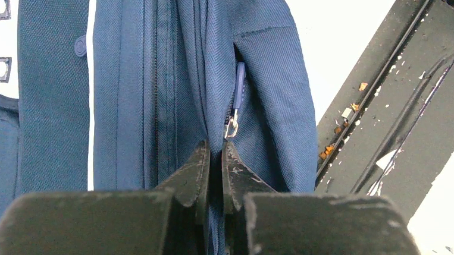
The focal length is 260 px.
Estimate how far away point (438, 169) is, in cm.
31.5
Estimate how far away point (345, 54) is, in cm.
32.8
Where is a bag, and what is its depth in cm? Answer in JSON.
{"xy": [187, 23], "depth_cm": 14.5}
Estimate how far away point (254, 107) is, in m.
0.160
